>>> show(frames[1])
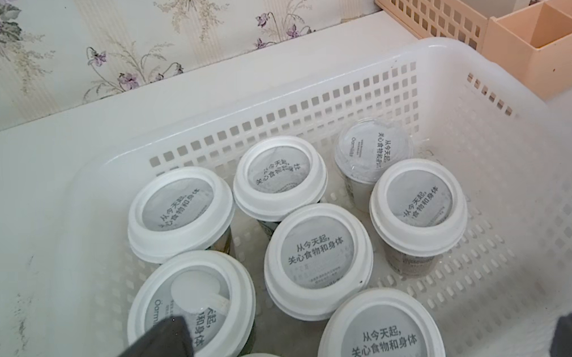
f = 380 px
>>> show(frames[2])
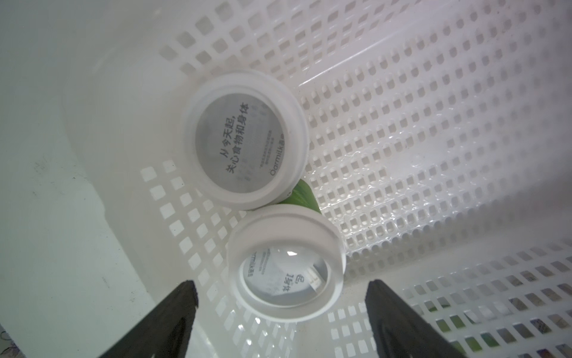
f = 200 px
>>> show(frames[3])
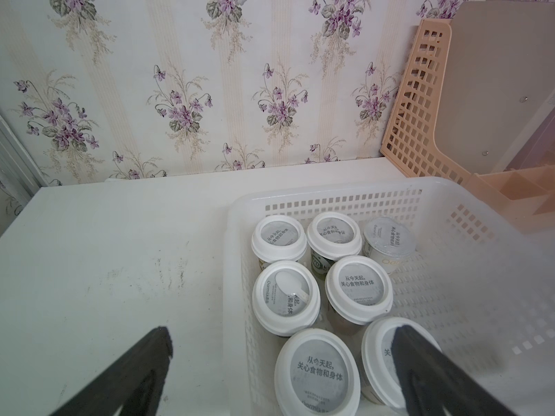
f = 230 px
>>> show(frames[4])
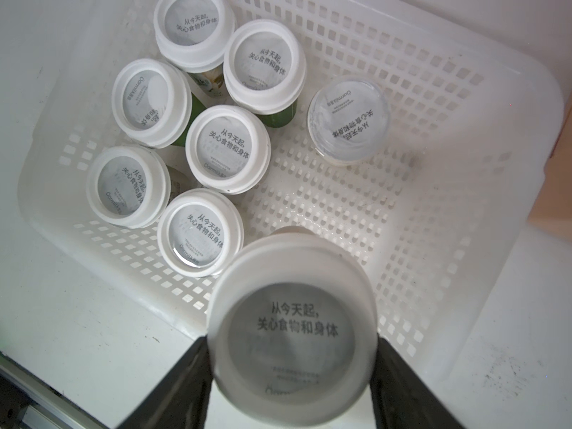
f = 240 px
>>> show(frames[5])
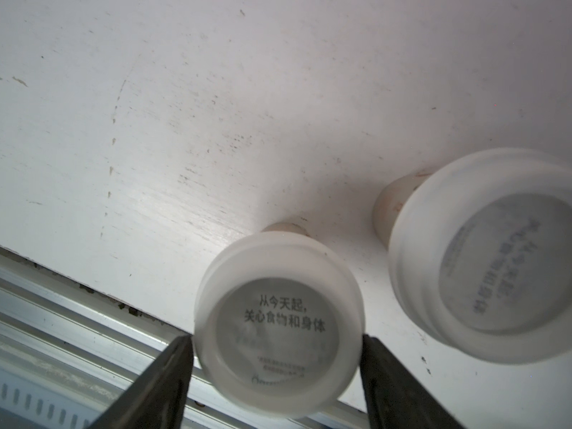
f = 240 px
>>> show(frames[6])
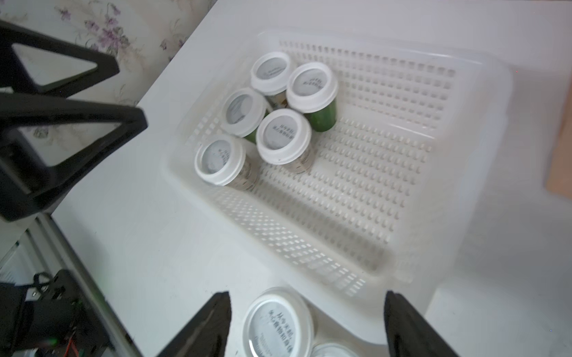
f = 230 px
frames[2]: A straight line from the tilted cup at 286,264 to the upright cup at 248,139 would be 70mm long.
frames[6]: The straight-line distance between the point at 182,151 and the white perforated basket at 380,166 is 280mm.
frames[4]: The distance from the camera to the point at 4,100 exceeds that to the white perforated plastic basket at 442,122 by 105mm.
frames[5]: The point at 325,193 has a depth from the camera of 157mm.
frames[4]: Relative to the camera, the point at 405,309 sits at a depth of 196mm.
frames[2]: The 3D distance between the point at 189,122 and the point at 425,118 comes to 176mm.
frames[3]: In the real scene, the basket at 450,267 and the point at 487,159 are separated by 207mm, point to point.
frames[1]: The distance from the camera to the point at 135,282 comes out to 293mm.
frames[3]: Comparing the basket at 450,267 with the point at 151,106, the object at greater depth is the point at 151,106.
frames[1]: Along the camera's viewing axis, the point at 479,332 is 285mm out.
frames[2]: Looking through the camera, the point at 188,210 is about 112mm away.
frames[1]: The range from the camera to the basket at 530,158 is 289mm.
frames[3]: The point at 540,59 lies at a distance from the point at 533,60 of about 9mm.
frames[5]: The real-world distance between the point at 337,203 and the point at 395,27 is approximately 97mm.
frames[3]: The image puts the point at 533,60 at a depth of 338mm.
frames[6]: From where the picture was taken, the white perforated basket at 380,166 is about 308mm away.
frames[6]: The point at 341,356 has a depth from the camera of 204mm.
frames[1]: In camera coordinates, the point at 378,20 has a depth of 563mm.
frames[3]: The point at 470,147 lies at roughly 428mm from the camera.
